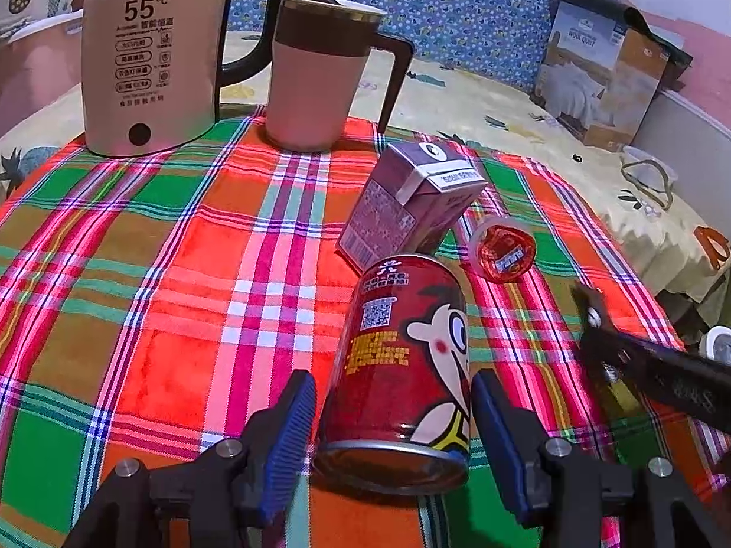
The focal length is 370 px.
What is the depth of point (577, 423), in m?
0.166
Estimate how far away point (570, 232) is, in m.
0.320
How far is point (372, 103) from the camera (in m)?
0.696
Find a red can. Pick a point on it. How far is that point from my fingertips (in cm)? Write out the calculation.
Where the fingertips would meet: at (396, 378), depth ≈ 13.1 cm
Red can: at (395, 416), depth ≈ 9.3 cm
Forward = object depth − fingertip depth = 9.3 − 13.1 = -3.8 cm
Right of the fingertips ≈ 0.0 cm
Down from the fingertips ≈ 0.1 cm
Straight-line distance = √(forward² + right² + down²) = √((-3.8)² + 0.0² + 0.1²) = 3.8 cm
